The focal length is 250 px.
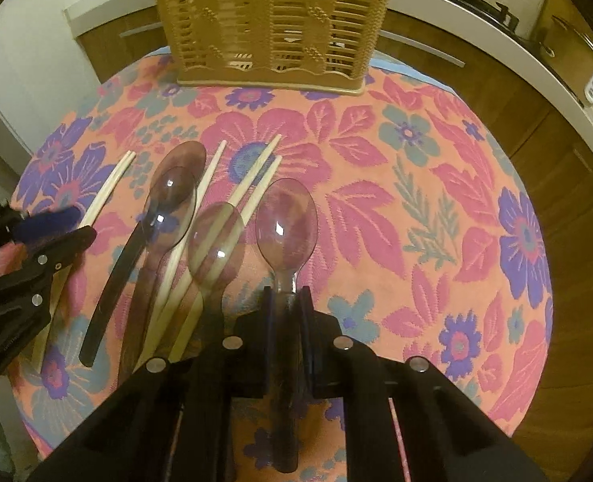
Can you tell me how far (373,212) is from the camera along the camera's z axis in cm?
15.1

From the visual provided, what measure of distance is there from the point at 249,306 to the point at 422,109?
232 mm

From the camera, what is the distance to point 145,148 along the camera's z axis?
15.9 centimetres

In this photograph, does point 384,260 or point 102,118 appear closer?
point 384,260

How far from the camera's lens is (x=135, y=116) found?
0.17 meters

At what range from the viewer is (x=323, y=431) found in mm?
105

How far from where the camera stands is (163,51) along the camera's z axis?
0.709ft

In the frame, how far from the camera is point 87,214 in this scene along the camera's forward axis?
5.20 inches

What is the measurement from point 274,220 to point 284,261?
23mm

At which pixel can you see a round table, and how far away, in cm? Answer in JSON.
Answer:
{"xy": [429, 108], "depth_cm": 19.8}

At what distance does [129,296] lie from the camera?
4.80 inches

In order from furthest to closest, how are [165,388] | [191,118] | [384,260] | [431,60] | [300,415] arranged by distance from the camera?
[431,60], [191,118], [384,260], [300,415], [165,388]

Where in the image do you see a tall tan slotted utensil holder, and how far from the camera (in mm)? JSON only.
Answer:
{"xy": [273, 28], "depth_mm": 134}

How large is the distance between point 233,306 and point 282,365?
0.134ft

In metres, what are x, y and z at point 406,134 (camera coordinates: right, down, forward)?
(0.094, -0.089, 0.180)

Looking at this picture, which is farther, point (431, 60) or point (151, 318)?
point (431, 60)

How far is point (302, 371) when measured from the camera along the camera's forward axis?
115 mm

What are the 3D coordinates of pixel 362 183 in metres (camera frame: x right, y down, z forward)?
(0.045, -0.038, 0.158)

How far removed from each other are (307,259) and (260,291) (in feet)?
0.10
